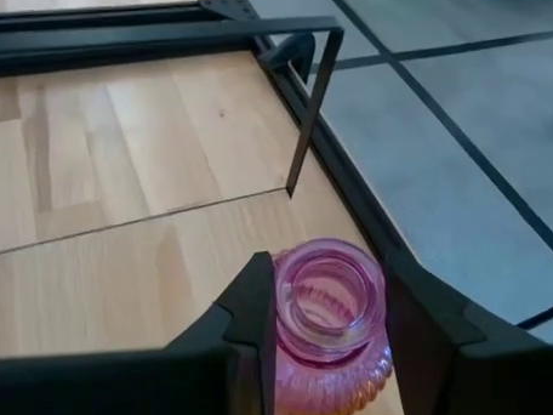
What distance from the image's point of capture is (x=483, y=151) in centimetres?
177.5

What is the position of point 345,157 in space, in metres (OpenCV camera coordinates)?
(0.064, -0.047, 0.365)

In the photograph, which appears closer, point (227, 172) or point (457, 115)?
point (227, 172)

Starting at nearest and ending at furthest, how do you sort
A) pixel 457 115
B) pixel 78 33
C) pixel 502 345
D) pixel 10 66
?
1. pixel 502 345
2. pixel 78 33
3. pixel 10 66
4. pixel 457 115

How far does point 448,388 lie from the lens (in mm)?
67

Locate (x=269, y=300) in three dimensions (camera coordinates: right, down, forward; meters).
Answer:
(-0.001, 0.019, 0.080)

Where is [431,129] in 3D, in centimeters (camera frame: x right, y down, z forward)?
(72.5, -36.6, 181.9)

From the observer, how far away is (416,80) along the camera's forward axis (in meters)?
2.023

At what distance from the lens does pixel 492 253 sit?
57.01 inches

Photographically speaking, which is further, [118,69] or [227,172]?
[118,69]

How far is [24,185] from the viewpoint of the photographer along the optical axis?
31.7 cm

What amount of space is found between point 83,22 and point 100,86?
0.286 ft

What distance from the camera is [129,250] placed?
24.9 cm

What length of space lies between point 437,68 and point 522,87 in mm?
494

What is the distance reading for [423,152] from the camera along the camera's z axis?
1.723 m

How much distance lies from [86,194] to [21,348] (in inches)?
5.57

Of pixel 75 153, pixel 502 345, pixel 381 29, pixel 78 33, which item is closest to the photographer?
pixel 502 345

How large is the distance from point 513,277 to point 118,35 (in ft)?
5.174

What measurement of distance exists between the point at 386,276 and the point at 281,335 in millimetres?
29

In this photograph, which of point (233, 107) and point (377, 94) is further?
point (377, 94)

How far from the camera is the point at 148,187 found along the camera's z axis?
333 millimetres

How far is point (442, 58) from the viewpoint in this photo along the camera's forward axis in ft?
7.177

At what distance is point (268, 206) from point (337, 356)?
0.197m
